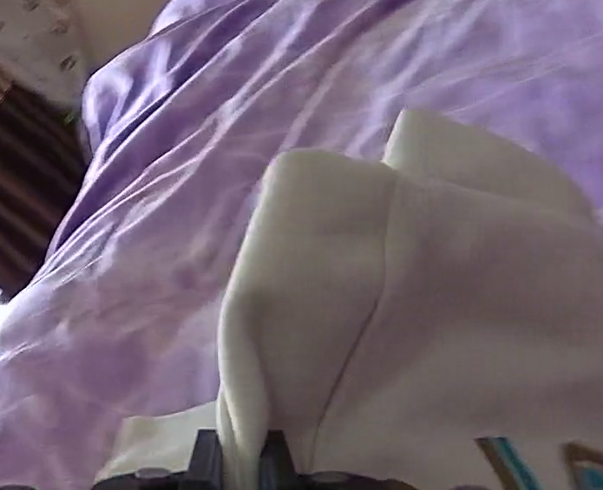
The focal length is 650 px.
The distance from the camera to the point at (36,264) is 1636 millimetres.
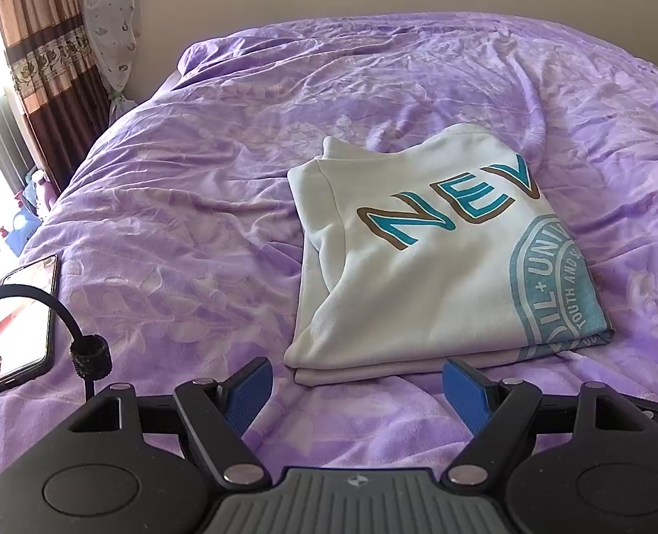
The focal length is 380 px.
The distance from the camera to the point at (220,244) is 348 millimetres.
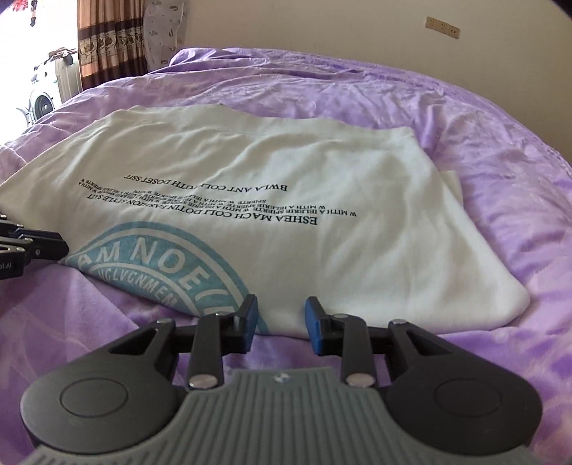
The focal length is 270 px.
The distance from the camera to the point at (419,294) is 144 millimetres.
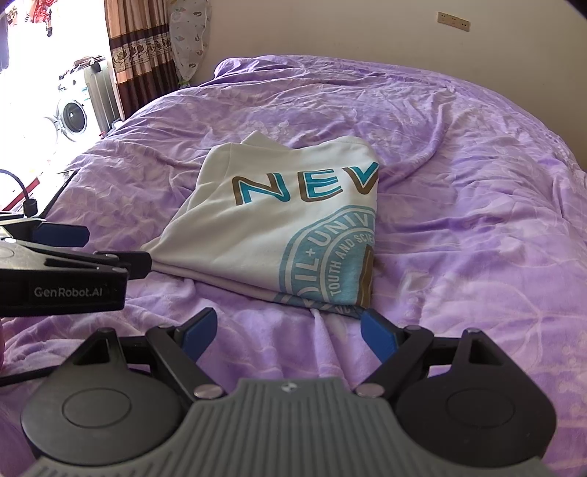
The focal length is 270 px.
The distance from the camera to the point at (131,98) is 1361 millimetres.
